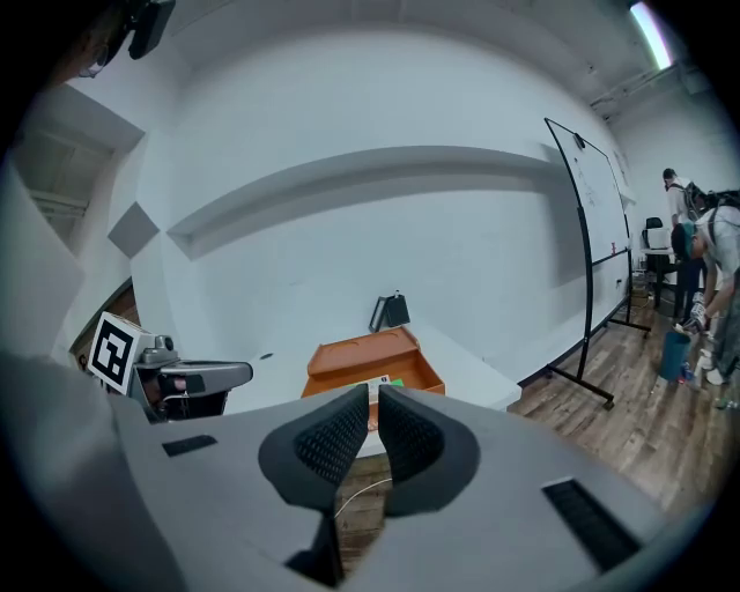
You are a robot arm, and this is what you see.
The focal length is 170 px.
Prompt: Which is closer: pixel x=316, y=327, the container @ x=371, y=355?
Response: The container @ x=371, y=355

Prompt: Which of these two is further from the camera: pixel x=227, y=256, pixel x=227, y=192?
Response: Pixel x=227, y=256

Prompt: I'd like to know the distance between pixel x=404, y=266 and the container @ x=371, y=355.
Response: 0.572 m

